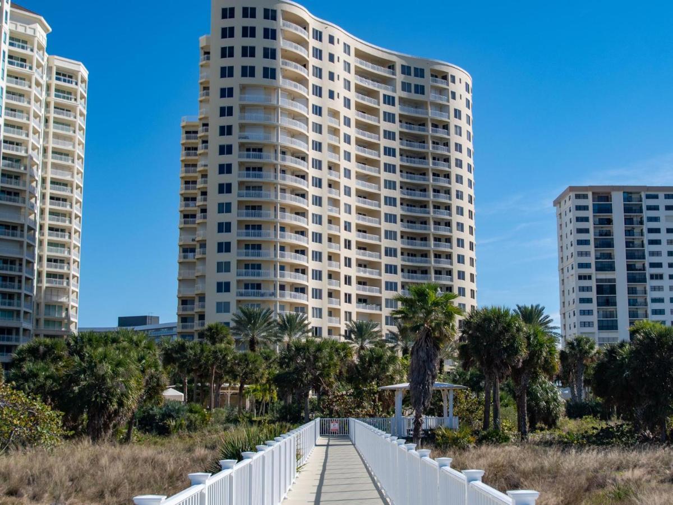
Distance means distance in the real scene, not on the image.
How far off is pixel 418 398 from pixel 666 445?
1195 cm

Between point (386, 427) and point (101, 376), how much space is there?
17.5 metres

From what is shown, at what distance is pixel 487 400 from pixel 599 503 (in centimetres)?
2878

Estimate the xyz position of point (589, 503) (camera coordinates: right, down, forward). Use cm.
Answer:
(557, 551, 1697)

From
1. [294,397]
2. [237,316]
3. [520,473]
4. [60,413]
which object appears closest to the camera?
[520,473]

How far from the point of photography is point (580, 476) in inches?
828

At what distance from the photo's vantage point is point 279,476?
1496 centimetres

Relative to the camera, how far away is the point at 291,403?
62.9 meters

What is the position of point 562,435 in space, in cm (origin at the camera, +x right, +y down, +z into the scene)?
(1235, 996, 4209)

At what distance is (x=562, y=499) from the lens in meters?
17.6

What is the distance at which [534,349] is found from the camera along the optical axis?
44.0 metres

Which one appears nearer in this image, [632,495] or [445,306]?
[632,495]

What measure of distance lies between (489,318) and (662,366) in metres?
9.65

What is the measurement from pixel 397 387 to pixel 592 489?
2603cm

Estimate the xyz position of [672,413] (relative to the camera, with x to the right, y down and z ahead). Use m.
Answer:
(16.19, 7.78, 37.22)

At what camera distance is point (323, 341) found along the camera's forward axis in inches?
2308

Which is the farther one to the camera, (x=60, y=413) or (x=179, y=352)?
(x=179, y=352)

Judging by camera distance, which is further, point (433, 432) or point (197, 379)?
point (197, 379)

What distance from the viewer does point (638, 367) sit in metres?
38.5

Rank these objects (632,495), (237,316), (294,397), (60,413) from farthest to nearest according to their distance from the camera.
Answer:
(237,316) → (294,397) → (60,413) → (632,495)

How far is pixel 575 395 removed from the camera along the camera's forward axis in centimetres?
7738

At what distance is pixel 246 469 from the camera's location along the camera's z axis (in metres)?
10.5

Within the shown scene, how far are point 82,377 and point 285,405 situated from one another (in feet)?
90.7
